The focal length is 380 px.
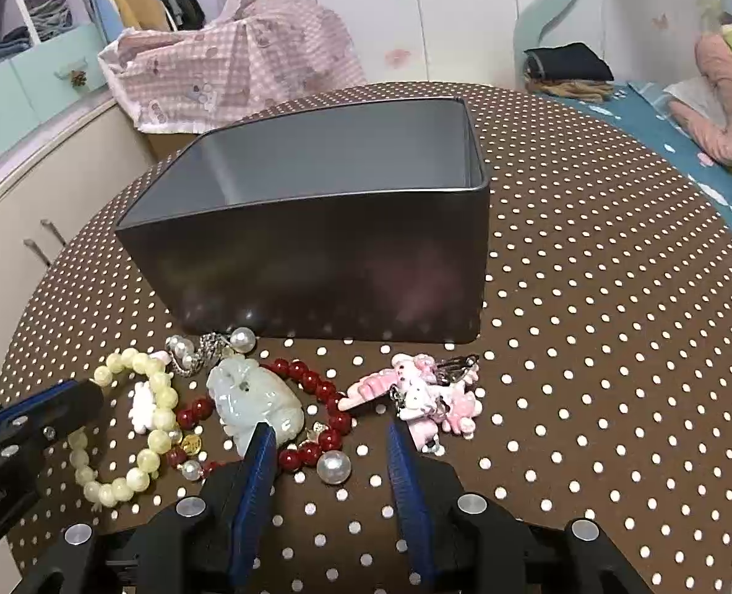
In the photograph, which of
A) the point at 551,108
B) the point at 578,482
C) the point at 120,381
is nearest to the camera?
the point at 578,482

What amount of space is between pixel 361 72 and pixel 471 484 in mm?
1527

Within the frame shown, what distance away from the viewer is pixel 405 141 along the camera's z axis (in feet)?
0.614

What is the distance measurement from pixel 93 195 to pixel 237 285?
3.115 feet

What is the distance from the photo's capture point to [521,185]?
228 mm

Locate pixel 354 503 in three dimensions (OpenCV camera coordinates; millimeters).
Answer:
(-3, 67, 113)

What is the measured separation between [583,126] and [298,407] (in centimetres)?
35.1

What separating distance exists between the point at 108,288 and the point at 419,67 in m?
1.606

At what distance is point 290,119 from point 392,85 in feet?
0.990

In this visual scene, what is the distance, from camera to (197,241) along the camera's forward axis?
0.132 metres

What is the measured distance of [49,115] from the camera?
0.683 m

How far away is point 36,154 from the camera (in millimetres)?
611

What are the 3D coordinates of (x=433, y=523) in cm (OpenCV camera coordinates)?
(1.6, 4.8, 7.1)

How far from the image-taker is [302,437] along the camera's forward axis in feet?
0.433

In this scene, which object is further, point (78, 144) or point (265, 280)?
point (78, 144)

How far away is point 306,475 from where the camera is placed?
12.2 cm

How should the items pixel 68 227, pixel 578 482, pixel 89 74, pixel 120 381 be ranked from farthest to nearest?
pixel 89 74 → pixel 68 227 → pixel 120 381 → pixel 578 482

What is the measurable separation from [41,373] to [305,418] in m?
0.191

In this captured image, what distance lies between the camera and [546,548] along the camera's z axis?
0.062 metres

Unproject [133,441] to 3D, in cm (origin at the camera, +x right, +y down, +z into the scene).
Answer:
(-10.3, 6.2, 13.9)

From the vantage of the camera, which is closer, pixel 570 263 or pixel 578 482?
pixel 578 482

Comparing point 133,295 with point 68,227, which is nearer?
point 133,295

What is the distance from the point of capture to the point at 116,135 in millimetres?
850
